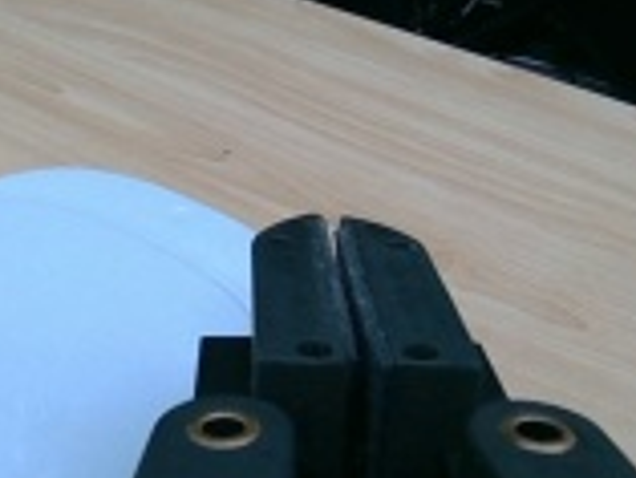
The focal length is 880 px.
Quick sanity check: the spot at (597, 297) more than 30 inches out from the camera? No
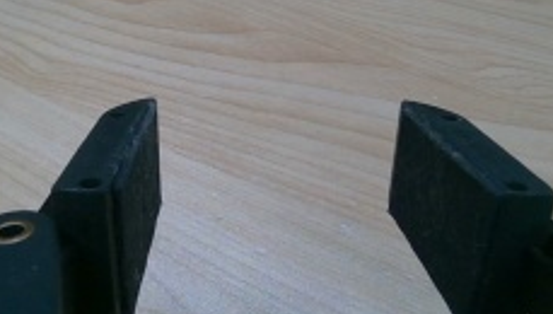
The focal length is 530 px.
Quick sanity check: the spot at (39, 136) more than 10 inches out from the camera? No
